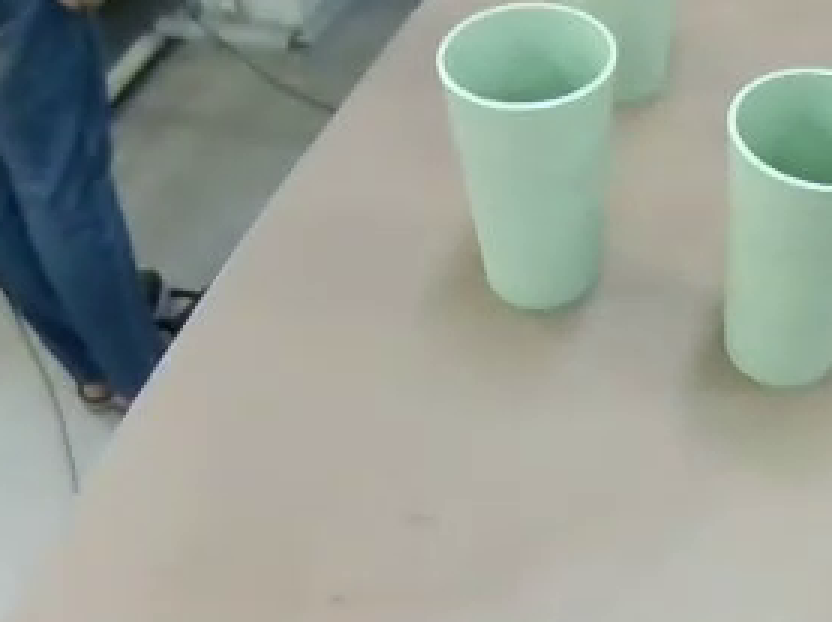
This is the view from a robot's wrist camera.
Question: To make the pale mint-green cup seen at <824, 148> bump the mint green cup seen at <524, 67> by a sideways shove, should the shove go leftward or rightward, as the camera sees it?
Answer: leftward

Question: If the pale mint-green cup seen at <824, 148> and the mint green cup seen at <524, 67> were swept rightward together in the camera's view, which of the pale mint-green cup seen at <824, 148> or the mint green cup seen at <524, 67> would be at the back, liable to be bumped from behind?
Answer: the mint green cup

